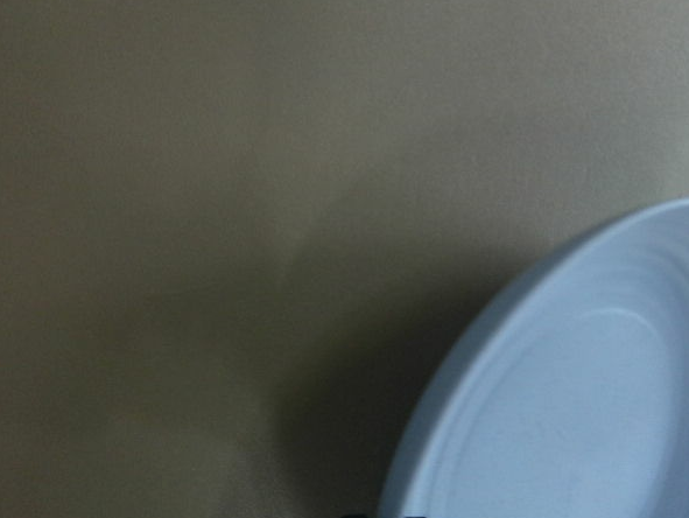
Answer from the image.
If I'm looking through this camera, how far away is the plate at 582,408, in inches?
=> around 8.7 inches
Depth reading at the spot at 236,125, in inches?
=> around 6.8 inches
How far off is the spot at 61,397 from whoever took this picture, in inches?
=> around 6.3 inches
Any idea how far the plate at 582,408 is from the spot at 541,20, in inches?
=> around 6.1 inches
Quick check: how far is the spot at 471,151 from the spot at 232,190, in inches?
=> around 3.6 inches
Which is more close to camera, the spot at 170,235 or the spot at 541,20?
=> the spot at 170,235
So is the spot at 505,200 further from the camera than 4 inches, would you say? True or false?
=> true
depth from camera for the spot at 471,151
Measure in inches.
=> around 8.0 inches
